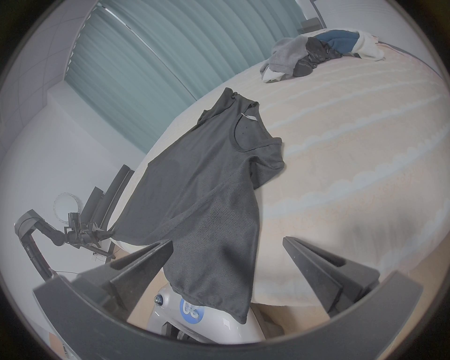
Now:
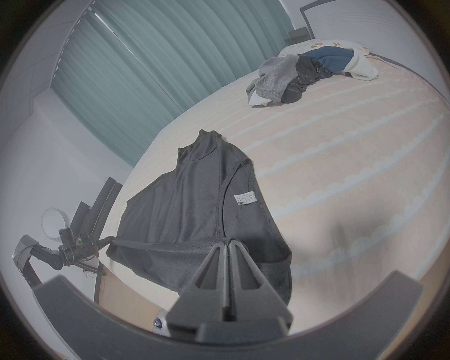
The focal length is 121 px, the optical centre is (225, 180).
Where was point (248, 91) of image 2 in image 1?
[262, 71]
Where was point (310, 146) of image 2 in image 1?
[321, 101]
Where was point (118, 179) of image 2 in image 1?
[132, 166]
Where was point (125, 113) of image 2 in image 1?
[140, 102]
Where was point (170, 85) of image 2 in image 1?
[184, 74]
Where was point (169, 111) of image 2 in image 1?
[182, 99]
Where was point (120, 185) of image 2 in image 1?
[133, 171]
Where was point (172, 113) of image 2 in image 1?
[185, 101]
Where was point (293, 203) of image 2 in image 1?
[309, 140]
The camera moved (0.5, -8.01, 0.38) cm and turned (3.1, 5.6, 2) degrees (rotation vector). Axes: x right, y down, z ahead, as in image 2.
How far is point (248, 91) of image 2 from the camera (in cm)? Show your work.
Same point in image 1: (262, 71)
Lens distortion: too large to triangulate
Estimated depth ≈ 42.0 cm
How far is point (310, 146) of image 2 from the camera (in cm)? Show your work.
Same point in image 1: (321, 101)
Lens distortion: too large to triangulate
Estimated depth ≈ 17.8 cm
